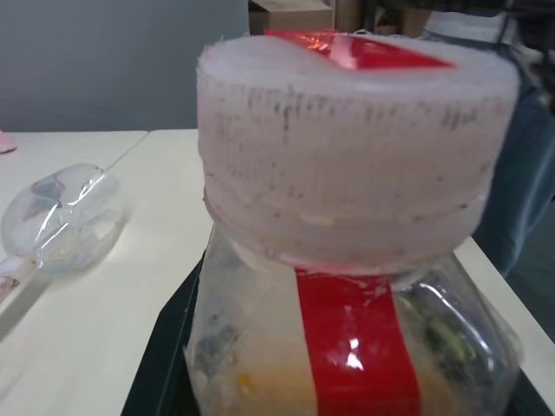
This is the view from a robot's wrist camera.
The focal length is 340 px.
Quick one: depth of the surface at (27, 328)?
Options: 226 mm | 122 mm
226 mm
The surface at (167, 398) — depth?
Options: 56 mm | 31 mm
56 mm
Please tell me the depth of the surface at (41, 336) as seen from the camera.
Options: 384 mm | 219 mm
219 mm
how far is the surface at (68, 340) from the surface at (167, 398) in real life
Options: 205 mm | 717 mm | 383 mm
205 mm
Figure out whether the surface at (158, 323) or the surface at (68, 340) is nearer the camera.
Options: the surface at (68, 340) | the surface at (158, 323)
the surface at (158, 323)
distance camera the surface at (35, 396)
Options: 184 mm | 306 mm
184 mm
